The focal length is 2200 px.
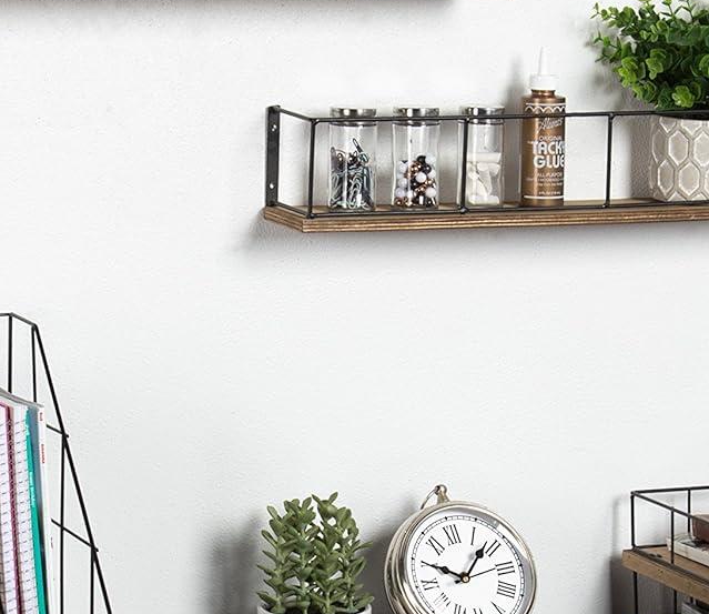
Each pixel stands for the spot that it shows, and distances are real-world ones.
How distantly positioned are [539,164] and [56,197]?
0.47m

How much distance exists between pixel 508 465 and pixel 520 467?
0.01 m

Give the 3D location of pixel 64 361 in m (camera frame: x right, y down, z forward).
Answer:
(-0.27, 0.05, 2.09)

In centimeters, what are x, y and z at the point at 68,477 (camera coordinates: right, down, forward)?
(-28, 16, 212)

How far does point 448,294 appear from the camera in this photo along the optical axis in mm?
2201

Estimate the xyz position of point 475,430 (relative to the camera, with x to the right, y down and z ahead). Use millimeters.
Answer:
(123, 125, 2227)

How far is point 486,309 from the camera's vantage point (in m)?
2.21

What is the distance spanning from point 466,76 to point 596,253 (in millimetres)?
229

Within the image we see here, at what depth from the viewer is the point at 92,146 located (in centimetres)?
207

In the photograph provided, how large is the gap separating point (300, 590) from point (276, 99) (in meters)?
0.47

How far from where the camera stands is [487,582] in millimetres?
2118

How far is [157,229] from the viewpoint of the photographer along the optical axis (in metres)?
2.10

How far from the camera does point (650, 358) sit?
7.47 ft

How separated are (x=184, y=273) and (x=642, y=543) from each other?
57 centimetres

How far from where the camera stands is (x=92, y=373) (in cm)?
210

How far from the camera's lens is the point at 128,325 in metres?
2.10

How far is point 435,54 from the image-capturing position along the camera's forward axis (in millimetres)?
2173

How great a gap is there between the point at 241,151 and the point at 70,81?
18 cm
